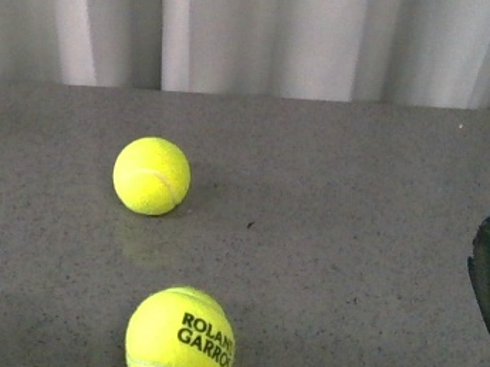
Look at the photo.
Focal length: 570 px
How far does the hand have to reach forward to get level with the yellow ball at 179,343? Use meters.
0.138 m
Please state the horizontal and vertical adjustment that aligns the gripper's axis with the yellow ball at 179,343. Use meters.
0.007 m to the left and 0.216 m down
